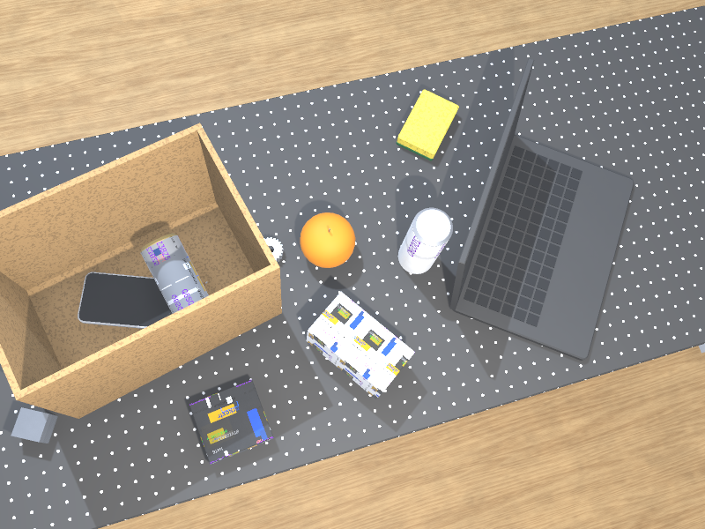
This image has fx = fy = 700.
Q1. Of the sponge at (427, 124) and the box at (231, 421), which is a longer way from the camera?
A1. The sponge

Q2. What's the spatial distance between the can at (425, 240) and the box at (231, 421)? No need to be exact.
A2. 343 millimeters

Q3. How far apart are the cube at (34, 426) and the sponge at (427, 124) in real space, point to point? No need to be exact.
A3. 686 millimeters

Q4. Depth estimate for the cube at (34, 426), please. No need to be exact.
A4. 873 millimeters

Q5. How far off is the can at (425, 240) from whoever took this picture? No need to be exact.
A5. 888 millimeters

